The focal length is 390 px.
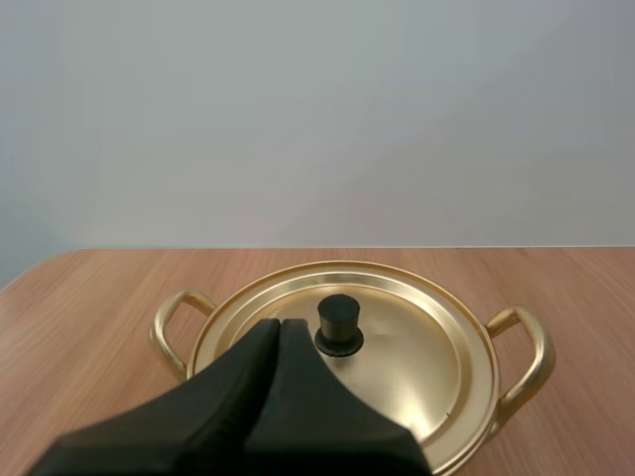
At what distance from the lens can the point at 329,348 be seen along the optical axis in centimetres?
20.4

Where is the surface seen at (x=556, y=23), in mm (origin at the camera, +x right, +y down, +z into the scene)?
(195, -180, 322)

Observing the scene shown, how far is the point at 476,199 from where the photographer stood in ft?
1.346

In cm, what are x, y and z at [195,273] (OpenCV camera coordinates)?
(-13.3, 3.8, 40.0)

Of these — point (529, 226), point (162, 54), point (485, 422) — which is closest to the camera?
point (485, 422)

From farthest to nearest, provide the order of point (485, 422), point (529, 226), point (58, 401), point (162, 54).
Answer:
point (529, 226)
point (162, 54)
point (58, 401)
point (485, 422)

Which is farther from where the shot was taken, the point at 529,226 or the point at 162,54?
the point at 529,226

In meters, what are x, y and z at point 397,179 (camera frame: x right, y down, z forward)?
(0.075, -0.059, 0.401)

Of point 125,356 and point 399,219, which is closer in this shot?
point 125,356

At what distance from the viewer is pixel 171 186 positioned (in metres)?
0.408

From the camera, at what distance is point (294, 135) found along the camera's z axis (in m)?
0.377

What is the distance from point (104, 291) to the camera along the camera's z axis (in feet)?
1.234

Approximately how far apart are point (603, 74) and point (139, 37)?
1.352ft

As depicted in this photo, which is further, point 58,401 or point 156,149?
point 156,149

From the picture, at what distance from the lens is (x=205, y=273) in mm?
399

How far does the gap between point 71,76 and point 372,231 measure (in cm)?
32.9

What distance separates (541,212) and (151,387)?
40.7 centimetres

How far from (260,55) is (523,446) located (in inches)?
13.95

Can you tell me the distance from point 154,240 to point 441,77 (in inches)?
13.77

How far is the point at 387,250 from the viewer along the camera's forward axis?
42.6 cm

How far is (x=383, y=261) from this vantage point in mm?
409

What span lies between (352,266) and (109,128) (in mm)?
281

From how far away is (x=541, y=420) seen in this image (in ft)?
0.798
